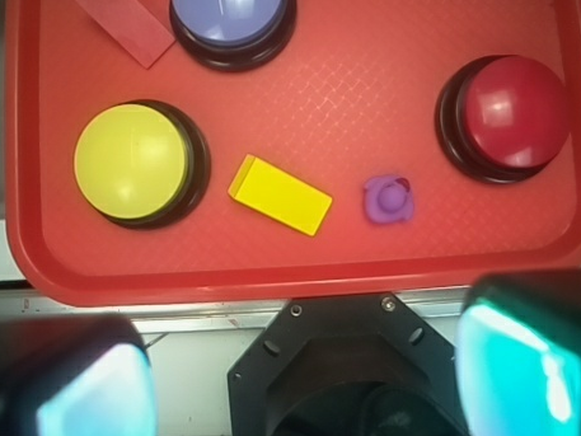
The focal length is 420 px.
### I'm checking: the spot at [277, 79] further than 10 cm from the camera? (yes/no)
Yes

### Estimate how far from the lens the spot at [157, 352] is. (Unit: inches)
11.7 in

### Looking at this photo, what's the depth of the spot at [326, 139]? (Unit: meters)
0.286 m

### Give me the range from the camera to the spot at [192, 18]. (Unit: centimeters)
25.4 cm

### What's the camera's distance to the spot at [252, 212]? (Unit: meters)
0.289 m

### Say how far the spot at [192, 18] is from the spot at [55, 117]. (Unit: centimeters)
12.5 cm

